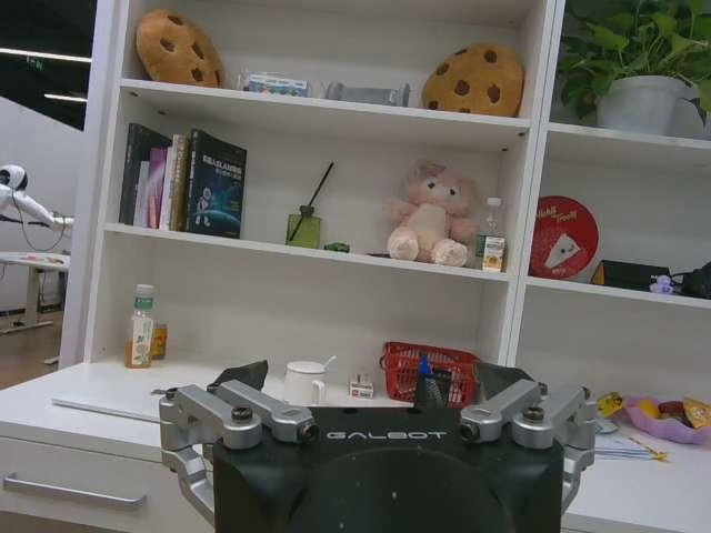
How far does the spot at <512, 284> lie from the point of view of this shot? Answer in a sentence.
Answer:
The distance from the camera to the spot at <512, 284> is 965 millimetres.
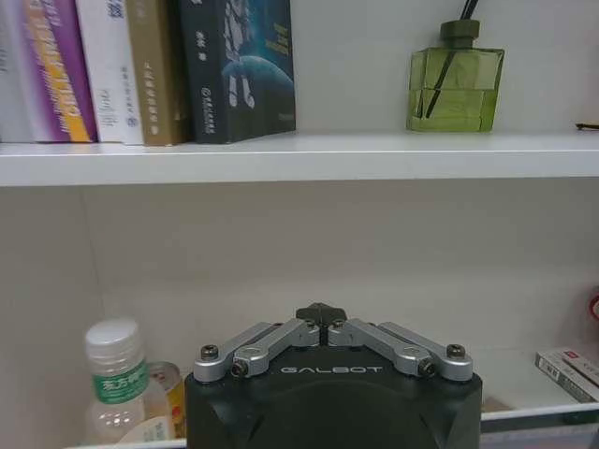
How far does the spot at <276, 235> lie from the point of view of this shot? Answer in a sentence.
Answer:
The distance from the camera to the spot at <276, 235> is 486 millimetres.
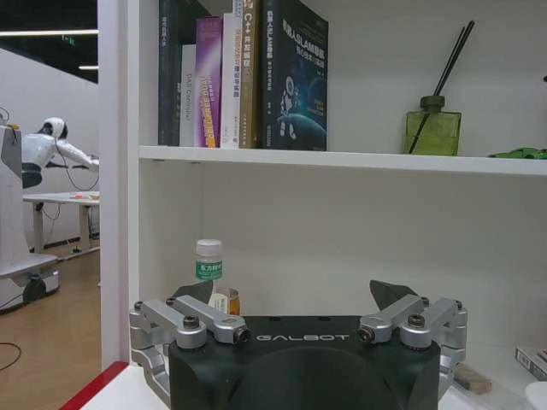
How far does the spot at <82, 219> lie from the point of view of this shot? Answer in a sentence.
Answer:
The distance from the camera to the spot at <82, 219> is 3883 millimetres.
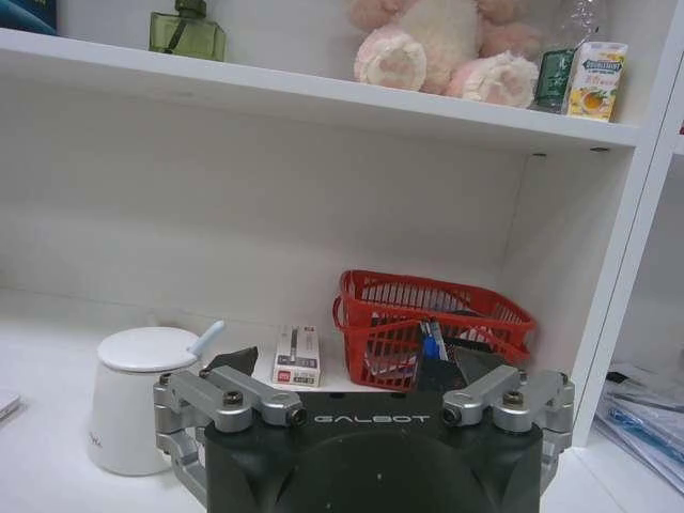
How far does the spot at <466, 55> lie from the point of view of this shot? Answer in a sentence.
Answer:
The distance from the camera to the spot at <466, 55> is 481 millimetres.
